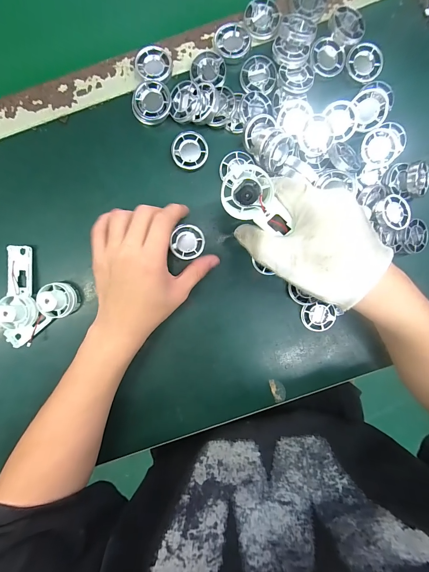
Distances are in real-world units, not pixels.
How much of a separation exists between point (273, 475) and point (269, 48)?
1.578ft

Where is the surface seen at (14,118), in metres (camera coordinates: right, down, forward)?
(-0.226, -0.190, 0.315)

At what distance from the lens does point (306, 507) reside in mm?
298

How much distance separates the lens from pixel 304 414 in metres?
0.402

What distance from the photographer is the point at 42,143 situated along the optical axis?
1.031ft

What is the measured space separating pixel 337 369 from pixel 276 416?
120 millimetres

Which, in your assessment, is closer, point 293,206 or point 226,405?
point 293,206

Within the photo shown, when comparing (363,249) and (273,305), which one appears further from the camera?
(273,305)

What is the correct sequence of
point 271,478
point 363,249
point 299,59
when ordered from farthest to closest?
point 271,478 → point 299,59 → point 363,249

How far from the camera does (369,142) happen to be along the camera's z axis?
300 millimetres

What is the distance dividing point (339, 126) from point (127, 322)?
0.990 feet

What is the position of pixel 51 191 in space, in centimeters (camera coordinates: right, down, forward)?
(-18.4, -10.7, 31.7)

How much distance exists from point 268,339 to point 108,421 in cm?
21.0

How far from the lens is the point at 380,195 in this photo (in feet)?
1.011

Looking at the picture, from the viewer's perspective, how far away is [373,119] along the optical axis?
0.985ft

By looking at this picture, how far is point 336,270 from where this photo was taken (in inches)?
8.05

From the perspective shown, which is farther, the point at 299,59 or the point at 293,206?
the point at 299,59

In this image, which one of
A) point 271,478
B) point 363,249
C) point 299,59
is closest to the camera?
point 363,249

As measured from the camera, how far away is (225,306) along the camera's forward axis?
1.092ft

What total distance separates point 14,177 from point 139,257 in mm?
189

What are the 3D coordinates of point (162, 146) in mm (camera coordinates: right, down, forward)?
(-59, -159, 317)

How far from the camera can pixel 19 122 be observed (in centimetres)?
31.6

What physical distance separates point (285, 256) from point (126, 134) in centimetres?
23.6
